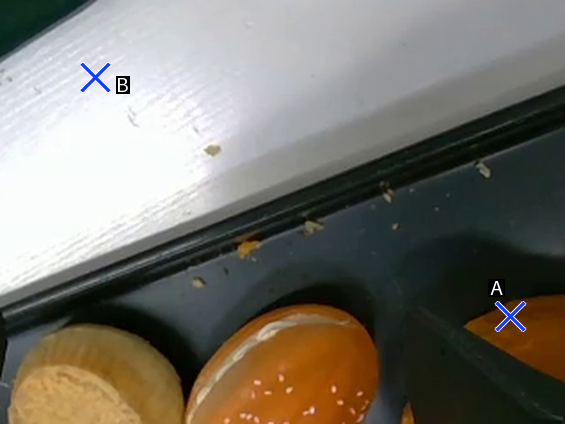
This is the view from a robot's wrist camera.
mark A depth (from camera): 0.248 m
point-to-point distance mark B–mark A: 0.171 m
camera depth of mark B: 0.253 m
